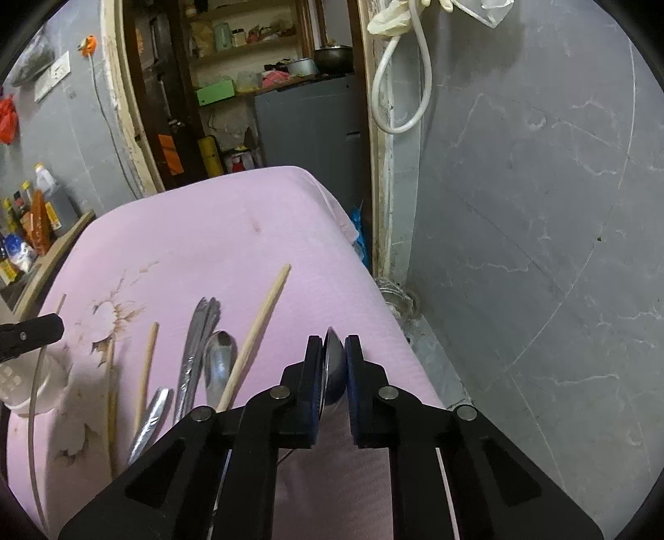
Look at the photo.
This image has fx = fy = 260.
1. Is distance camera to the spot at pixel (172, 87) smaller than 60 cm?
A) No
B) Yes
A)
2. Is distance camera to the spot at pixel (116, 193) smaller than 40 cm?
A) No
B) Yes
A)
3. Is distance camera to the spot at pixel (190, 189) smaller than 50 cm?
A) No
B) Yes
B)
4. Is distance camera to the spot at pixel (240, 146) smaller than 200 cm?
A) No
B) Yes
B)
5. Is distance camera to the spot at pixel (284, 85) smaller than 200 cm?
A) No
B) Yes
B)
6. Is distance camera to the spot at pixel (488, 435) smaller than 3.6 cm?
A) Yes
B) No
B)
